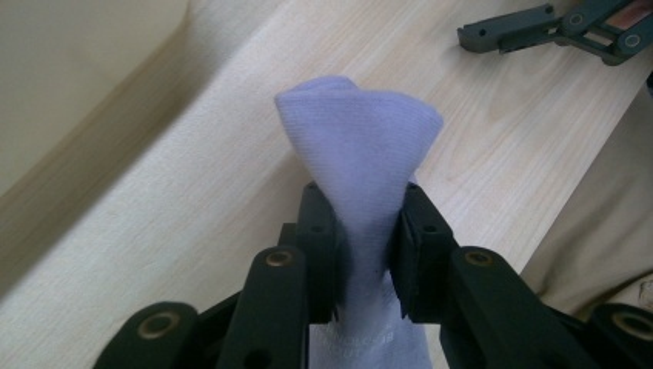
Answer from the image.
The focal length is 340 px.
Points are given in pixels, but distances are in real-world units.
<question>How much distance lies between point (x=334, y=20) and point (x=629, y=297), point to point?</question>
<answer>Roughly 33.0 cm.</answer>
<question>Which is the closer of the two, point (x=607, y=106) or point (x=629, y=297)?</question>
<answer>Point (x=607, y=106).</answer>
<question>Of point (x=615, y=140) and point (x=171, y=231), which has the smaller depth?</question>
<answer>Point (x=171, y=231).</answer>
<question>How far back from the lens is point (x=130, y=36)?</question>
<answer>Roughly 13.4 cm.</answer>
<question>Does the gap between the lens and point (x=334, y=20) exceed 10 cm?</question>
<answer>Yes.</answer>
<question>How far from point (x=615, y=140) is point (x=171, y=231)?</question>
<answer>Roughly 34.2 cm.</answer>
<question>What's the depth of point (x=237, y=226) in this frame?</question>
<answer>Roughly 14.7 cm.</answer>
